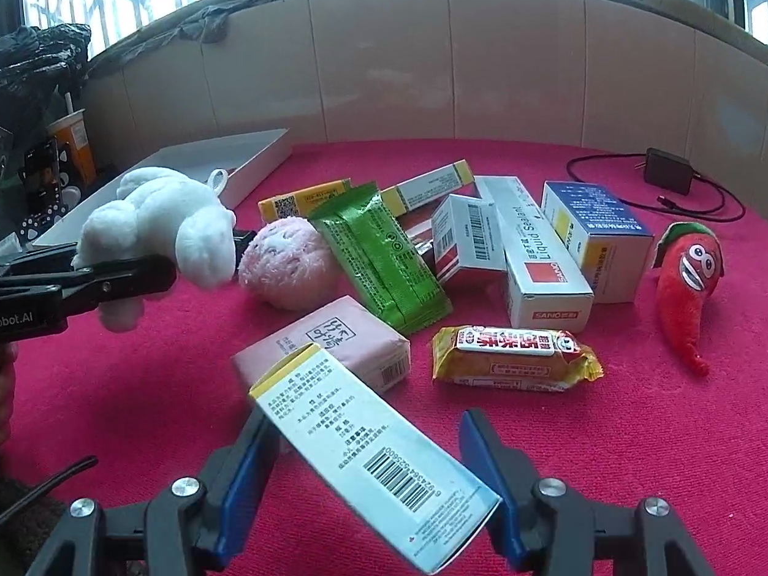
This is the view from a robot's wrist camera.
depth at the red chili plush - 16.8 centimeters.
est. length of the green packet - 9.6 centimeters.
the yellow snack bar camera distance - 16.5 centimeters.
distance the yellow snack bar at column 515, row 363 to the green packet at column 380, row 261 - 9.4 centimeters.
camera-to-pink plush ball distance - 21.5 centimeters.
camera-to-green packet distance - 21.3 centimeters.
